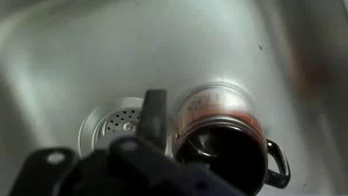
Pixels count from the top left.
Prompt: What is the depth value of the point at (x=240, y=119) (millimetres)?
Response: 397

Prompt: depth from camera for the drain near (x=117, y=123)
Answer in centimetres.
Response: 50.7

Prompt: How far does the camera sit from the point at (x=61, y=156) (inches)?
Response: 4.3

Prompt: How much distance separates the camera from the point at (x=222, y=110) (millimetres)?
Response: 408

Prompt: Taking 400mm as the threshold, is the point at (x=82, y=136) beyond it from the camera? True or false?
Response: true

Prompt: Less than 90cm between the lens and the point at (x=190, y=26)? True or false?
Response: true

